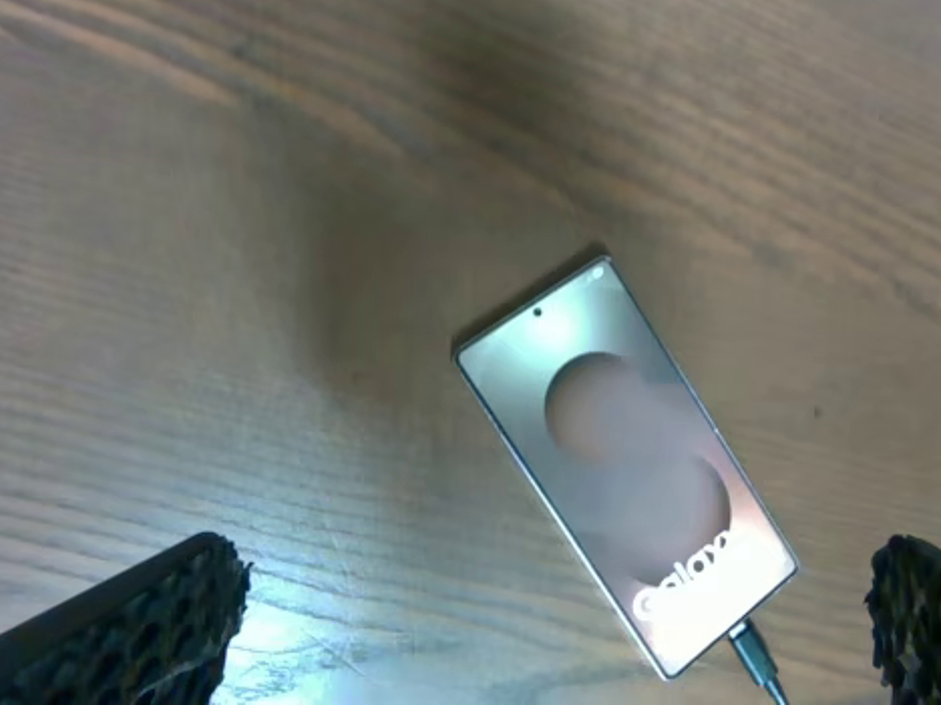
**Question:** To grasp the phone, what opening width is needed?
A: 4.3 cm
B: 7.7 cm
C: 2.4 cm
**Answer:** B

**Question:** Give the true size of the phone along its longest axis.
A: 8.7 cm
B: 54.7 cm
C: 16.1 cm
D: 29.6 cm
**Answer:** C

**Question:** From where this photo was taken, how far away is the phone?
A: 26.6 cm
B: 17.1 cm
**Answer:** A

